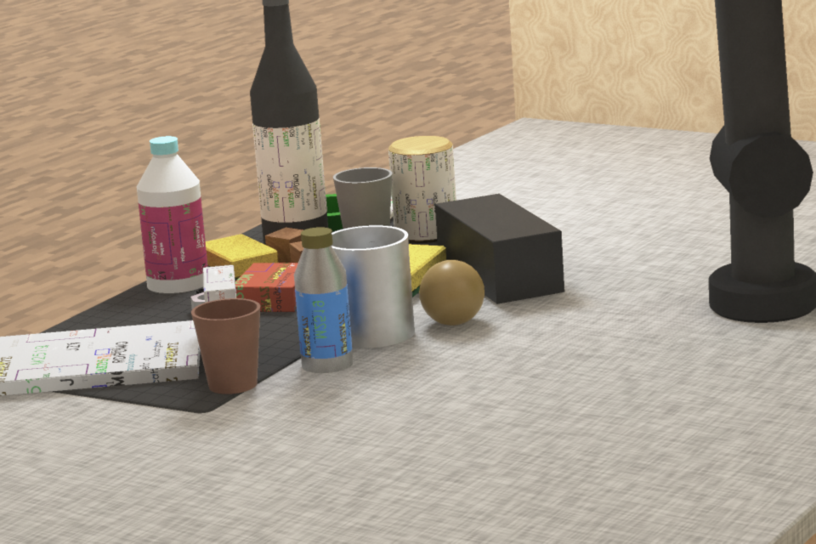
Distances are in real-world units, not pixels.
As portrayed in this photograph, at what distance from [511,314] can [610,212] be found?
0.379 metres

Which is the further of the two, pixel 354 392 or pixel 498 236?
pixel 498 236

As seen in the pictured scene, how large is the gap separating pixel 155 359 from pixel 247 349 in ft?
0.414

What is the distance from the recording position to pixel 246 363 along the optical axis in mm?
2180

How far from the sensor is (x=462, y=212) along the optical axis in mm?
2487

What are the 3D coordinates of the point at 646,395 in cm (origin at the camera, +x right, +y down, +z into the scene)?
(22.0, 11.4, 211.2)

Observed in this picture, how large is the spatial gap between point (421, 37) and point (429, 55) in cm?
27.3

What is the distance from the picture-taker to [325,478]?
197.2cm

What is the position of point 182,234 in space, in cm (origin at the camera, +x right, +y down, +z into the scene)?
(-24.5, -4.1, 249.3)

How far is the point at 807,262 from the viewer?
2468mm

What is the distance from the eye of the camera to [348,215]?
8.470 ft

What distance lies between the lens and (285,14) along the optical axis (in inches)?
100.82

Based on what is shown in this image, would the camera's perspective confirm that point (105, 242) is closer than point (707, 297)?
No

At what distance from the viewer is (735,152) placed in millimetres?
2247

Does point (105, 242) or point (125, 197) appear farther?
point (125, 197)

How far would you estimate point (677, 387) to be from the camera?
83.79 inches

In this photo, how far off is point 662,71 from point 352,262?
92.0cm
